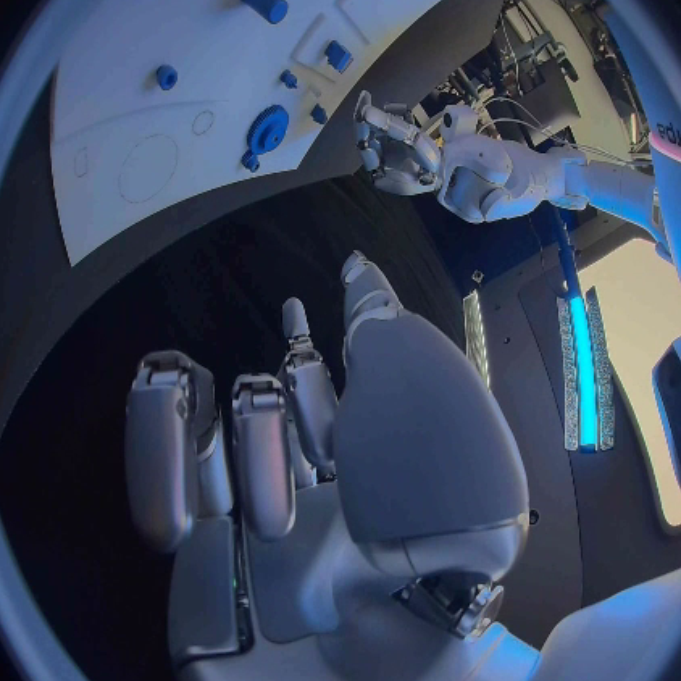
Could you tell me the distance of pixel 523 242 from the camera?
6.440 ft

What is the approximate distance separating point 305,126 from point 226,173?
0.147m

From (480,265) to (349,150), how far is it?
2398mm

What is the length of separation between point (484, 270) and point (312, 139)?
266.4 centimetres

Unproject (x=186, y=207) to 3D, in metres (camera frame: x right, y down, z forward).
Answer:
(-0.216, -0.151, 0.241)

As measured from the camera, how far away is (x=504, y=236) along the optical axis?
2.045 m

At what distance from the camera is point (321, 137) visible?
0.395 m

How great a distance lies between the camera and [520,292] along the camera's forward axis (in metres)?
1.834

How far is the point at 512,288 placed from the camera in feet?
6.434

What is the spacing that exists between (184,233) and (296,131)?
215 millimetres

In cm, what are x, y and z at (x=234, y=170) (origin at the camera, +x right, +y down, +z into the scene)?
(-15.1, -19.4, 25.4)

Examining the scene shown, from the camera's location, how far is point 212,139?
0.585 ft

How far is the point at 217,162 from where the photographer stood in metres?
0.213

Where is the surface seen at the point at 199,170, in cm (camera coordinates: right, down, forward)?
(-16.8, -16.2, 19.8)

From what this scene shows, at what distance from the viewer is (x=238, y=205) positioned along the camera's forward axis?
356 millimetres

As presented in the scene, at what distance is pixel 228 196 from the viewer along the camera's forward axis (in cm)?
31.1
